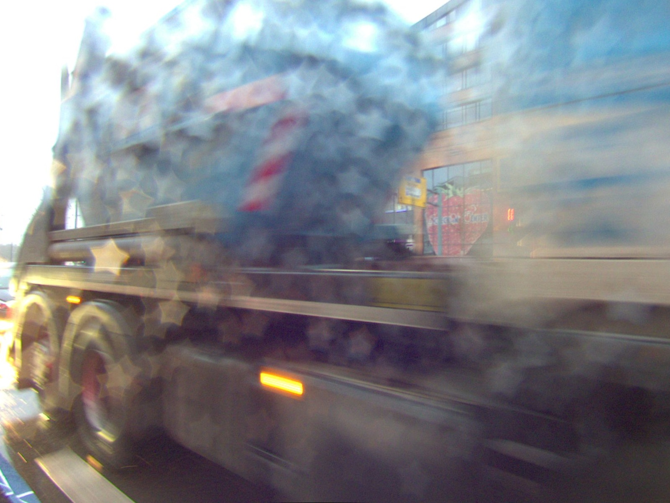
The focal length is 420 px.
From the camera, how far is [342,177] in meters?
2.95

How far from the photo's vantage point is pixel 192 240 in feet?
7.33

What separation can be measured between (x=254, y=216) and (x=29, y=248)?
9.20ft

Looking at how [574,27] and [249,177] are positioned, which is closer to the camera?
[574,27]

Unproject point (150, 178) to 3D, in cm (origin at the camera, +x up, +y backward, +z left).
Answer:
(55, -317, 142)

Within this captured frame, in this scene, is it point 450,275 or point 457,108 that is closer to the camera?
point 457,108

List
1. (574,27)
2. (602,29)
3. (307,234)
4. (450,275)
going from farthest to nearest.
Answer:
1. (307,234)
2. (450,275)
3. (574,27)
4. (602,29)

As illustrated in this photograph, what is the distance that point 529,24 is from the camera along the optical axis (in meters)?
1.08

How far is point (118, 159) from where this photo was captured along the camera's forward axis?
3495 mm

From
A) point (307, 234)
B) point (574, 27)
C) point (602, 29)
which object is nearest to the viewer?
point (602, 29)

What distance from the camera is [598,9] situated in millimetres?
1095

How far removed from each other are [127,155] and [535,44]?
3.18 m

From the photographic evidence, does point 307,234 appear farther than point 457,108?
Yes

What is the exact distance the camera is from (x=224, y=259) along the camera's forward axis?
224 centimetres

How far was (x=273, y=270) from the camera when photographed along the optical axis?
2529mm

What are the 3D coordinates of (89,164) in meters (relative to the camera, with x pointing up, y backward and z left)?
(0.81, -3.90, 2.34)

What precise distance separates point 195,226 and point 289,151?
743 mm

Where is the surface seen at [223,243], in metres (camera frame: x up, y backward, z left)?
(0.04, -2.36, 0.64)

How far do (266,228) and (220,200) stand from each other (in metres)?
0.35

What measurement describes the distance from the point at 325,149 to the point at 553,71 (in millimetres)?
1707

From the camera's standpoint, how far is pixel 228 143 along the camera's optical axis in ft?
8.17

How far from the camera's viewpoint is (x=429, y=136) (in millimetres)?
3495

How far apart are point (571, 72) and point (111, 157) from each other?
3570 millimetres
